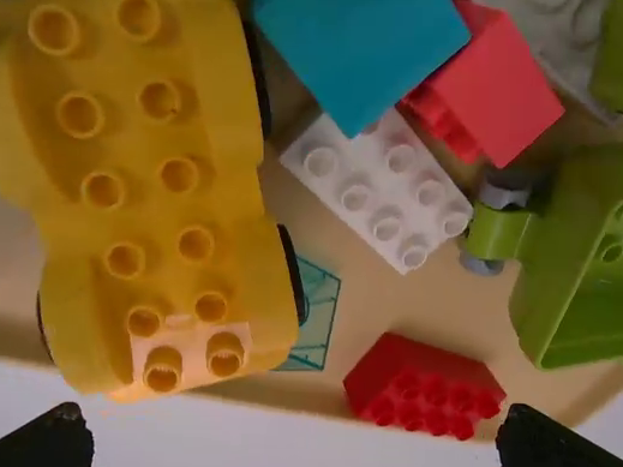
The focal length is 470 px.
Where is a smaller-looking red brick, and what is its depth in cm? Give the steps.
Position in the image: (430, 393)
Endpoints: (410, 431), (437, 348)
Span in pixels = √((437 − 410)² + (431 − 348)²) = 87 px
Real span ≈ 3.7 cm
Distance = focal length × real span / span in pixels = 470 × 3.7 / 87 = 20.0 cm
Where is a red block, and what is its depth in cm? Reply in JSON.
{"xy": [514, 83], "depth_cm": 10.4}
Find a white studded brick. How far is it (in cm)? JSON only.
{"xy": [375, 196], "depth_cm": 13.8}
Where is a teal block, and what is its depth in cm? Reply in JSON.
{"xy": [365, 35], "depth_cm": 9.5}
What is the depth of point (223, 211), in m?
0.109
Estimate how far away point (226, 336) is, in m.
0.115
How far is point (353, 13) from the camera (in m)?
0.094
